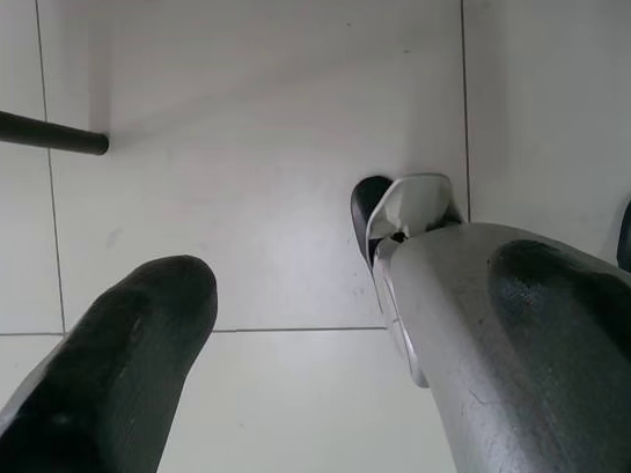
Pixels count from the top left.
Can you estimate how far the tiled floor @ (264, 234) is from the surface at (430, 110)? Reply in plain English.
About 26.0 cm, straight-line.

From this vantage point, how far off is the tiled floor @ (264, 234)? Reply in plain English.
Roughly 62.1 cm from the viewpoint.

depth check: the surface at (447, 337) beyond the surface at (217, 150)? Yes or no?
No

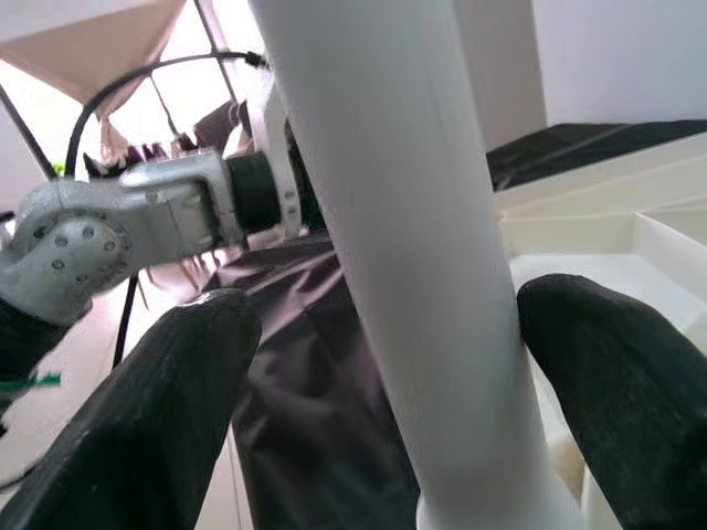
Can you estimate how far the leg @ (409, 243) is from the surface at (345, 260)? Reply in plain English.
About 1.5 cm, straight-line.

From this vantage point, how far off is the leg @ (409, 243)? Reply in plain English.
Roughly 7.9 cm from the viewpoint.

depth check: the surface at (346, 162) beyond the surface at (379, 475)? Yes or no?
No

